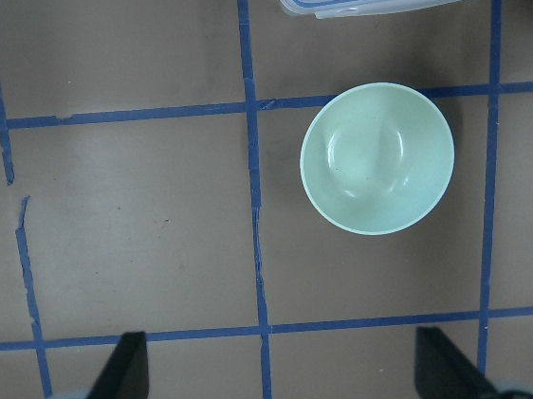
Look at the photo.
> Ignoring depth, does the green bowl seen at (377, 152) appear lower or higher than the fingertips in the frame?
The green bowl seen at (377, 152) is higher in the frame.
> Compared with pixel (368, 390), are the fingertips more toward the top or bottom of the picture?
The fingertips are nearer the top of the picture than pixel (368, 390).
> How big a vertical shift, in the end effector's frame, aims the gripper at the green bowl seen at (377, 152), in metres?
In the gripper's frame, the green bowl sits relative to its pointing line, up or down, at 0.054 metres up.
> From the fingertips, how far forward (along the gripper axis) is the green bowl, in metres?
Looking down the gripper's axis, the fingertips are behind the green bowl by 0.290 metres.
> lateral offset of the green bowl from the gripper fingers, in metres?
For the fingers to line up with the green bowl, the hand should shift 0.119 metres right.
